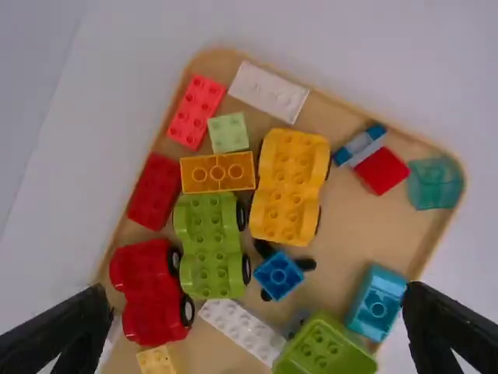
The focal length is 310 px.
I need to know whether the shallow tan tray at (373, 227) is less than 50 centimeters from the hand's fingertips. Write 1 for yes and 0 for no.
1
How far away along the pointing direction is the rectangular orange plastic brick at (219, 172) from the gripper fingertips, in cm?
17.4 centimeters.
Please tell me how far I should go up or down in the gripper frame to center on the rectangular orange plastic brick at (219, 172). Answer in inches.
1.2 inches down.
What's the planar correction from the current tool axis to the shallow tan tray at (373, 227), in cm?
10.5 centimeters to the right, then 7.8 centimeters down.
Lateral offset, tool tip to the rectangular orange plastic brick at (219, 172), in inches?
1.3 inches to the left.
